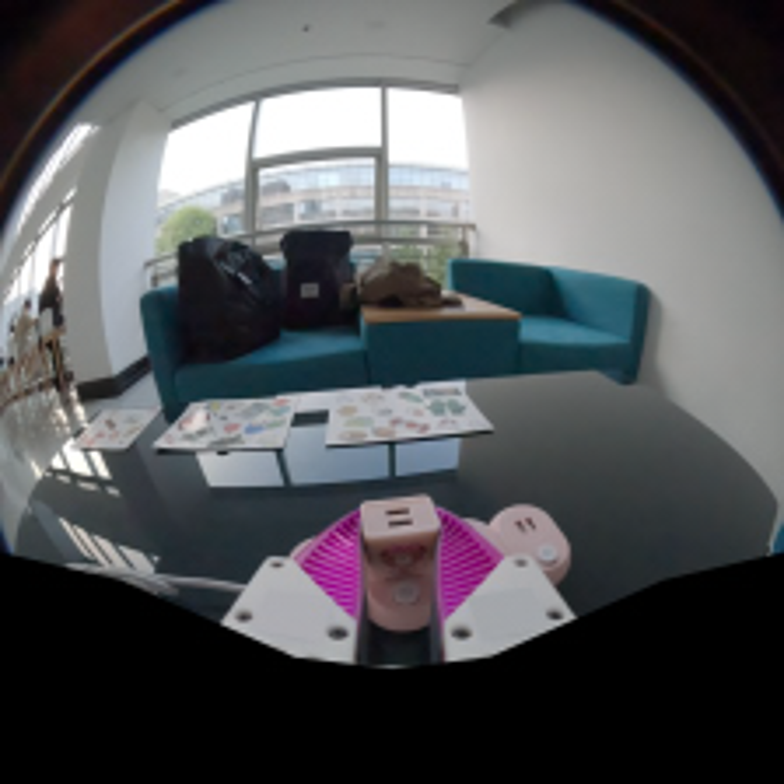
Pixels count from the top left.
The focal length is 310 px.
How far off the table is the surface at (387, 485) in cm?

0.0 centimetres.

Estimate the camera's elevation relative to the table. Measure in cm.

20.2 centimetres.

